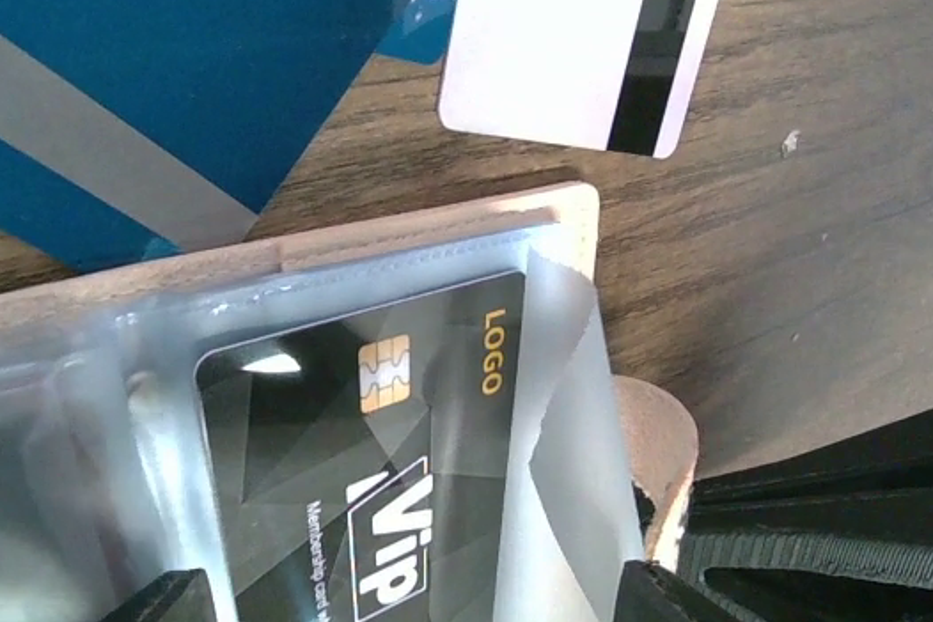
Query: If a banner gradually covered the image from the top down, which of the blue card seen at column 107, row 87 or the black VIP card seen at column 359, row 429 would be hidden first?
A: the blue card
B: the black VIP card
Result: A
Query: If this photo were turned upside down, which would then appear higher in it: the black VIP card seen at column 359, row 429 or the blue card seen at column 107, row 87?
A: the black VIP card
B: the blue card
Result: A
